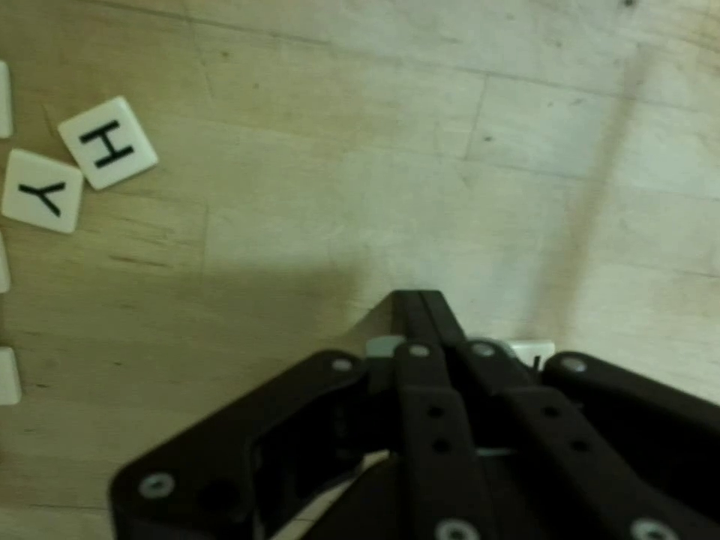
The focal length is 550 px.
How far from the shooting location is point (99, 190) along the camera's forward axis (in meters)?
0.145

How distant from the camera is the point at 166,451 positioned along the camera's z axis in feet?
0.299

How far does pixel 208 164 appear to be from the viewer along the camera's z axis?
0.481 feet

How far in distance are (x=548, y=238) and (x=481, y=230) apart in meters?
0.021

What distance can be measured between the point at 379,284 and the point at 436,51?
0.218 feet

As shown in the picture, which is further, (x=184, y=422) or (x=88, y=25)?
(x=184, y=422)

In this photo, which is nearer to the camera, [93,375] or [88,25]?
[88,25]

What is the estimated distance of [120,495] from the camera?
0.079 meters

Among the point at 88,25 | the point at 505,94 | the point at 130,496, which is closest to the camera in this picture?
the point at 130,496

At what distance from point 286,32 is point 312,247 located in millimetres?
58

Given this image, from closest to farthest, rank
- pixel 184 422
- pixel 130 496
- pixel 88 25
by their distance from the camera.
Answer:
1. pixel 130 496
2. pixel 88 25
3. pixel 184 422

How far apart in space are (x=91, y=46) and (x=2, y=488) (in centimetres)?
14.7

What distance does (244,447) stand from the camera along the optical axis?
0.093 m

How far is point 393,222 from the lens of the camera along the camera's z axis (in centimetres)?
16.0

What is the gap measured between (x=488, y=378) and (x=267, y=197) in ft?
0.250

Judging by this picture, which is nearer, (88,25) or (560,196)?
(88,25)

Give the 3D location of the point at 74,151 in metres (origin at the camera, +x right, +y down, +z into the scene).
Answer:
(-0.073, -0.030, 0.136)

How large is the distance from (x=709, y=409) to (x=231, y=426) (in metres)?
0.091

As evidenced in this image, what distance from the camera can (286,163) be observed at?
0.490 feet

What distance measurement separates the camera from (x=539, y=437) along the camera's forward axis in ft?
0.304

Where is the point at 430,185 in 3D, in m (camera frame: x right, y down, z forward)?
(0.020, -0.024, 0.158)

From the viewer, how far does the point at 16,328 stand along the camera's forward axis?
0.512ft

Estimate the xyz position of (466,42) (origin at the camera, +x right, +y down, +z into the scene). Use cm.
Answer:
(2.7, -5.9, 14.5)
